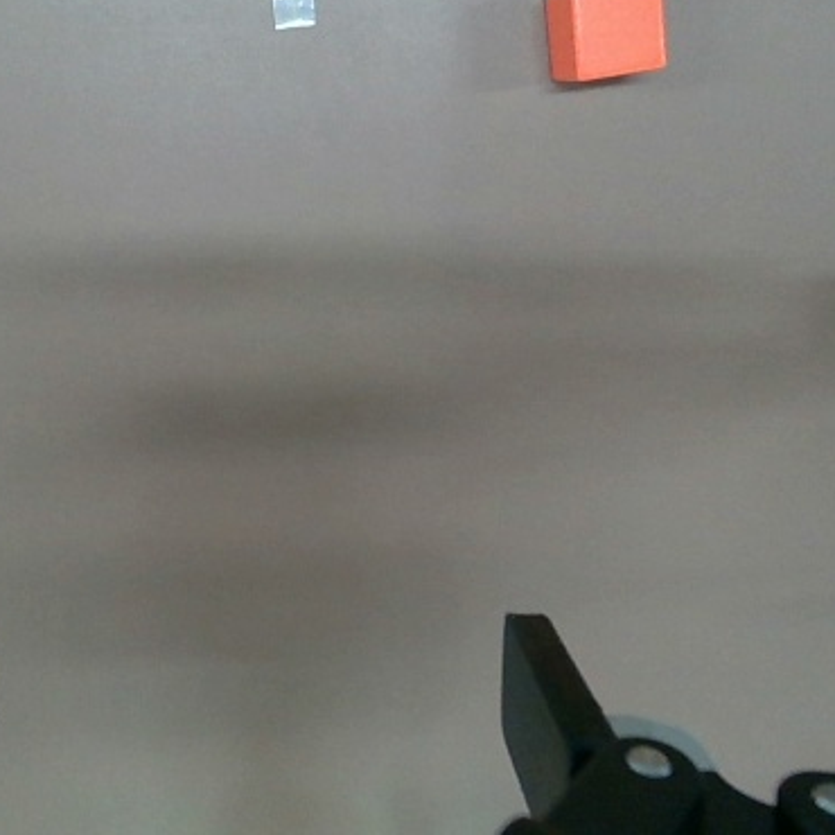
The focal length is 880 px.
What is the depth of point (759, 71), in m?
0.518
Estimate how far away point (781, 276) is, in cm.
55.3
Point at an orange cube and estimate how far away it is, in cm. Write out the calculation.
Position in the image: (603, 28)
Edge pixels: (549, 36), (663, 22)
Size in the image = sqrt((663 - 549)^2 + (36 - 22)^2) = 115 px
Physical size ≈ 6.0 cm
Distance = focal length * physical size / size in the image = 880 * 6.0 / 115 = 45.9 cm
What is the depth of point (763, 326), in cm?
56.2
